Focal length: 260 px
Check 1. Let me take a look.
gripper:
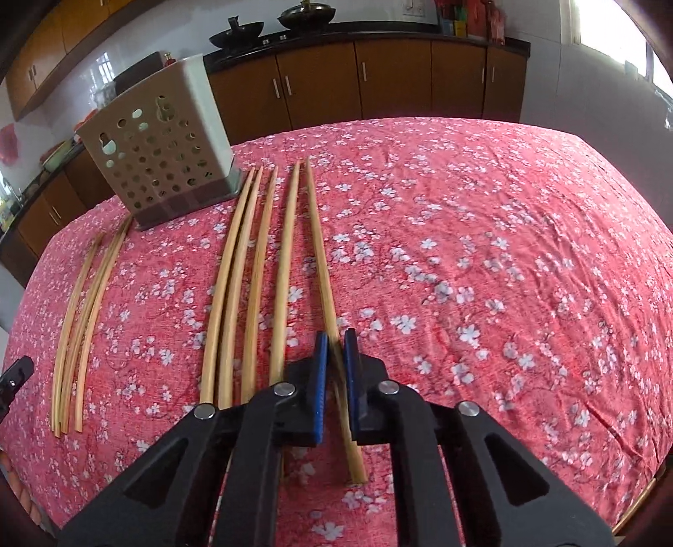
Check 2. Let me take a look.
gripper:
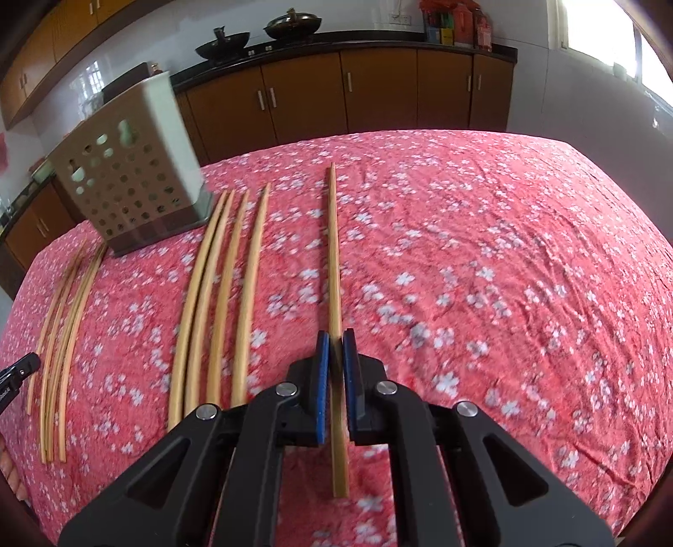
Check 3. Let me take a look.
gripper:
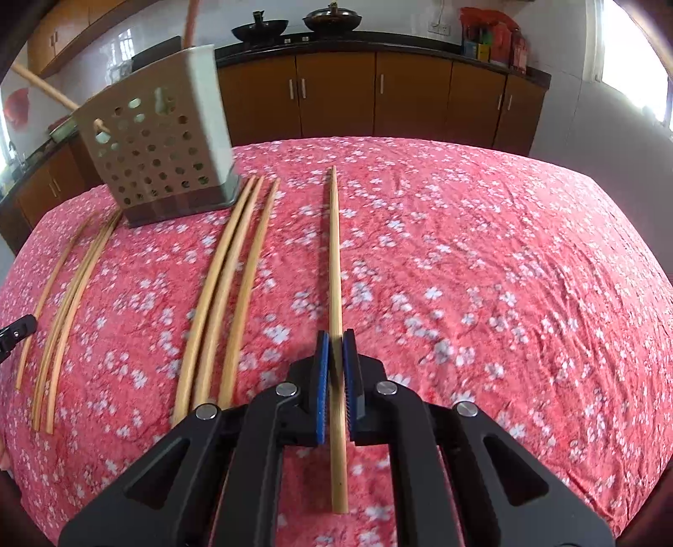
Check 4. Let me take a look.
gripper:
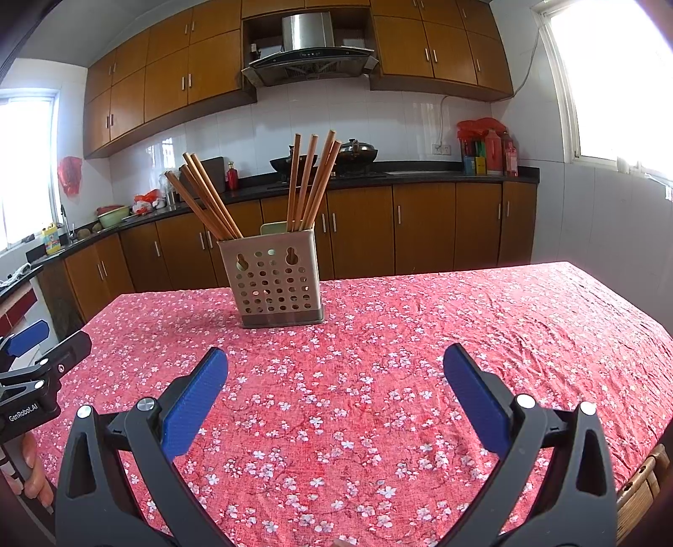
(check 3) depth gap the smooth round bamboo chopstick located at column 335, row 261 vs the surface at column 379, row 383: 8.8 cm
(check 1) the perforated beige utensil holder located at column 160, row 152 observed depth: 17.3 cm
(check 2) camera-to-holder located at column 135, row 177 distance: 15.9 cm
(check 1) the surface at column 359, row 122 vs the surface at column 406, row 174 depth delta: 9.4 cm
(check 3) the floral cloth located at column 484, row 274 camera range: 16.0 cm
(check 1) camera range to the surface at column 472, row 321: 12.8 cm
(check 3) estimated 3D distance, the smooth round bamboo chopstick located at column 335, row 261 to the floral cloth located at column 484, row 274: 10.4 cm
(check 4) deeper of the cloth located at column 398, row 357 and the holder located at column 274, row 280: the holder
